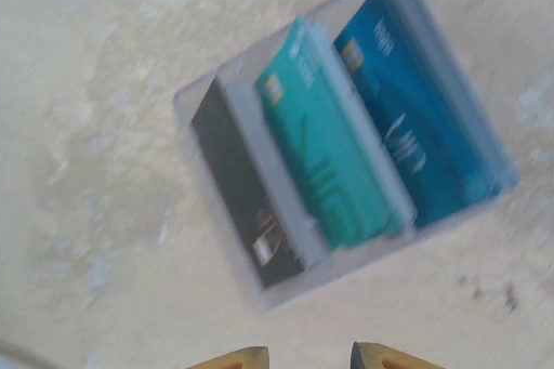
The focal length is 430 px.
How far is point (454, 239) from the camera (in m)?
0.217
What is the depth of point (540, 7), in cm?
22.4
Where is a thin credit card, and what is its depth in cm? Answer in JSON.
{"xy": [446, 175], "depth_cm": 15.6}
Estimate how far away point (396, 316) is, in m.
0.216
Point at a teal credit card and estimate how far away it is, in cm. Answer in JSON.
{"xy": [342, 170], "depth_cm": 17.0}
